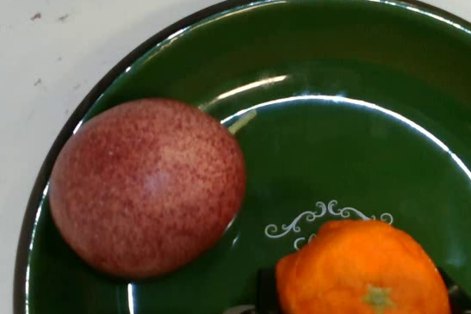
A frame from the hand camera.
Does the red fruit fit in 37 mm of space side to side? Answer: no
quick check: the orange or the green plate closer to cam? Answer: orange
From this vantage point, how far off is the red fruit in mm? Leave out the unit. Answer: 159
